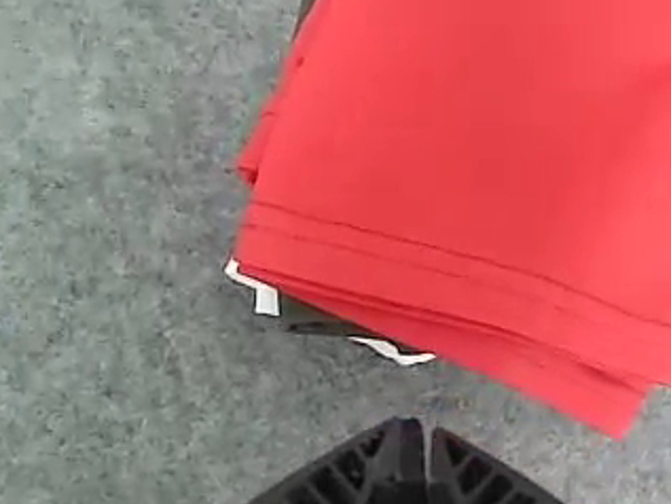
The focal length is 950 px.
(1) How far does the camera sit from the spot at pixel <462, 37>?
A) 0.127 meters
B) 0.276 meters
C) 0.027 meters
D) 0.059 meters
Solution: B) 0.276 meters
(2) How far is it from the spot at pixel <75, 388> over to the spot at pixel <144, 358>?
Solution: 0.021 meters
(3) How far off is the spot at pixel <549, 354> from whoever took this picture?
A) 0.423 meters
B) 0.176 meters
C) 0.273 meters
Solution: C) 0.273 meters
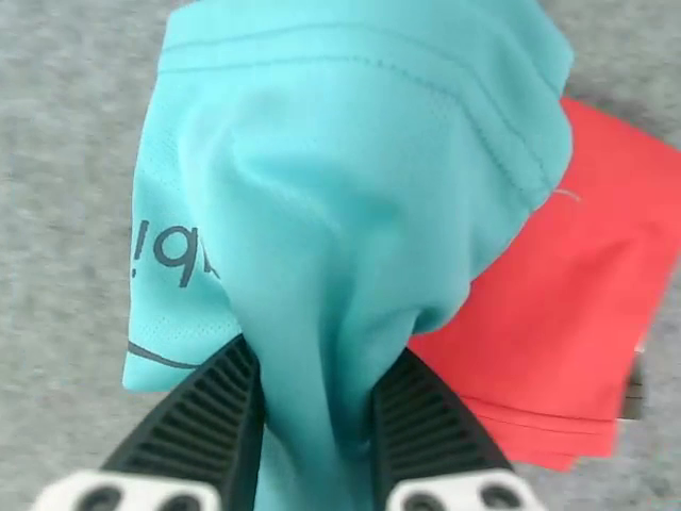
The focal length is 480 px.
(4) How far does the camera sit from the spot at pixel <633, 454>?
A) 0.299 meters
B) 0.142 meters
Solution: A) 0.299 meters
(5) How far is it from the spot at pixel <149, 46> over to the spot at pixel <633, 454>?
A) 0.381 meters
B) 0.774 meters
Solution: A) 0.381 meters
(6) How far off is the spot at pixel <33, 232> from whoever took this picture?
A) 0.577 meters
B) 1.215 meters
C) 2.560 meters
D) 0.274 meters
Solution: D) 0.274 meters
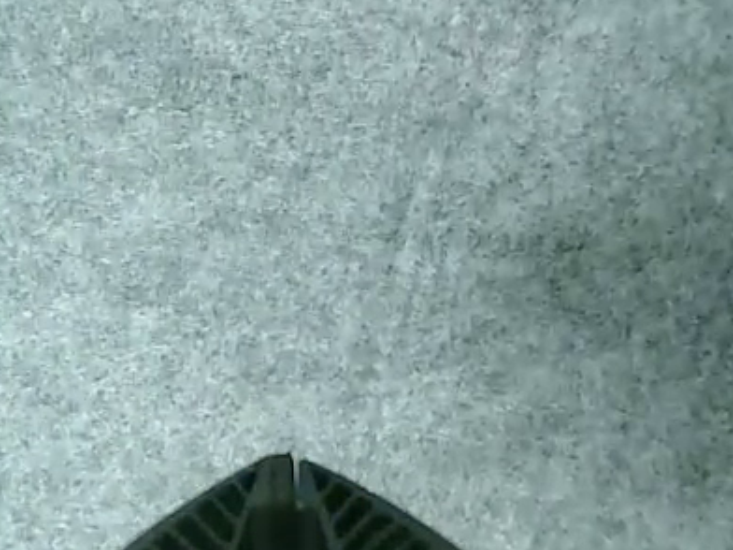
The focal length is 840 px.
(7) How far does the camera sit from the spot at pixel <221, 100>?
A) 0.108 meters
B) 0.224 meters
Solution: B) 0.224 meters
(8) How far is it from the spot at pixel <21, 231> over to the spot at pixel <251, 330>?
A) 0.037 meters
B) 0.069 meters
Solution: B) 0.069 meters
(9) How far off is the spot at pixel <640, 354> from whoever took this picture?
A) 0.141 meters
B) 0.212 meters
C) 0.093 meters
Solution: B) 0.212 meters
